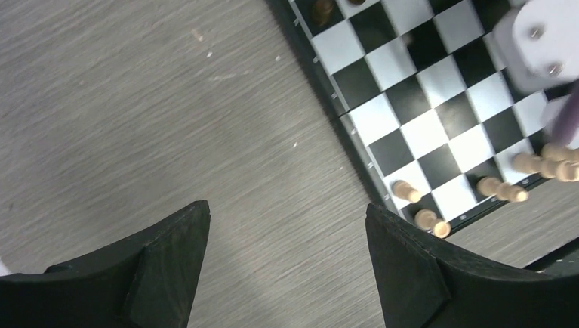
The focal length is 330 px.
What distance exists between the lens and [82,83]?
0.868 feet

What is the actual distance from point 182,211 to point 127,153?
0.18 metres

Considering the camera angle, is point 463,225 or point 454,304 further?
point 463,225

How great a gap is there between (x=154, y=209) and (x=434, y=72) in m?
0.26

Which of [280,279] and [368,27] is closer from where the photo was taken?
[368,27]

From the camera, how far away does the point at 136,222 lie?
0.926 feet

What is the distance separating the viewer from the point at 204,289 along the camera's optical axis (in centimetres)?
29.5

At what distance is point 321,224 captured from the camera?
294 mm

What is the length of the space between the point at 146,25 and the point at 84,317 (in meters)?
0.26

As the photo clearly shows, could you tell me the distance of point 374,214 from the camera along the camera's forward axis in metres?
0.14

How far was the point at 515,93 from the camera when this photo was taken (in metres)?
0.27

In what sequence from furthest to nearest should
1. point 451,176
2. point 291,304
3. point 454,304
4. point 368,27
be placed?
point 291,304 → point 451,176 → point 368,27 → point 454,304

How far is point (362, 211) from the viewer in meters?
0.30

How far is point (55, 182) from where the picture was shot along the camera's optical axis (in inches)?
10.76

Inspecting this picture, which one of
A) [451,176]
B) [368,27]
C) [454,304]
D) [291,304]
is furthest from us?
[291,304]

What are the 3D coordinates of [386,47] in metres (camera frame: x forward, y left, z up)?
(0.262, -0.078, 0.094)

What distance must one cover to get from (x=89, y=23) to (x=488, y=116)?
33.6 cm

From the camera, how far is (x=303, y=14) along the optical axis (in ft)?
0.83

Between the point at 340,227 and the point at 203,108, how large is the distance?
6.24 inches

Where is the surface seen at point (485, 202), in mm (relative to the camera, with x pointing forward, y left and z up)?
(285, -173, -34)

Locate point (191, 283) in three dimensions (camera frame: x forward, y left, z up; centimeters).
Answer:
(12.4, 3.8, -4.6)

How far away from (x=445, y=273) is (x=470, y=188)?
242 millimetres

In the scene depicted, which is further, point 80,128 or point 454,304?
point 80,128
